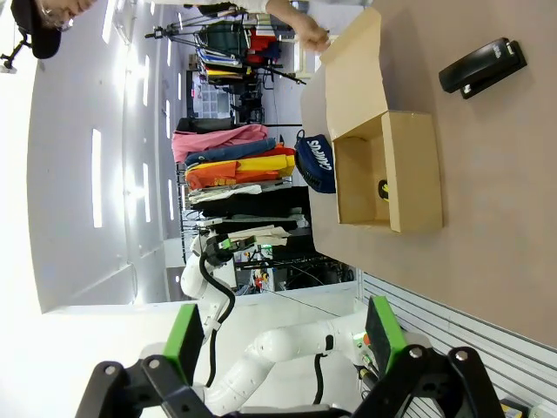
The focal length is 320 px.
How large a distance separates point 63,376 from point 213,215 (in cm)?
168.0

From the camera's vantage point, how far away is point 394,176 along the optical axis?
0.434m

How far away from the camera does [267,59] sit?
4774mm

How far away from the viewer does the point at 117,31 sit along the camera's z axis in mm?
3538

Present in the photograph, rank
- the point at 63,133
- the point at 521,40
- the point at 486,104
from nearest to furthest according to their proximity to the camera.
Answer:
1. the point at 521,40
2. the point at 486,104
3. the point at 63,133

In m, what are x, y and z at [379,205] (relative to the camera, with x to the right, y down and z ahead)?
(0.219, -0.022, 0.663)

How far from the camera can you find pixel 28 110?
173.5 cm

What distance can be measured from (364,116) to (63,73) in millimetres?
2985

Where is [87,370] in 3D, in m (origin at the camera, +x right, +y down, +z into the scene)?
(-1.341, 1.089, 1.742)

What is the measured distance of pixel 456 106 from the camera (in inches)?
15.12

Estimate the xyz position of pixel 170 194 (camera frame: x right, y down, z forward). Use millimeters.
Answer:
(-2217, -417, 6201)

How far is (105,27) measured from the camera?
312.2 cm

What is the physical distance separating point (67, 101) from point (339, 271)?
3.229m

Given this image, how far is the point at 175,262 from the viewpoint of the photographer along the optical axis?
20.276ft

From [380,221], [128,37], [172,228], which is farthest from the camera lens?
[172,228]

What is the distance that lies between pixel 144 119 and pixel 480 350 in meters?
5.548

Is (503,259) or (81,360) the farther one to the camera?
(81,360)

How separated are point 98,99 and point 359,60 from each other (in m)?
3.662

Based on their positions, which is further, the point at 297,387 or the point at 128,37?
the point at 128,37

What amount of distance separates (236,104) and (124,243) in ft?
13.897

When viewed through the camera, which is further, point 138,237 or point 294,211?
point 138,237

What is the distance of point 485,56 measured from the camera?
270mm

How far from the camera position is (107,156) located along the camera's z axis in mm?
3456
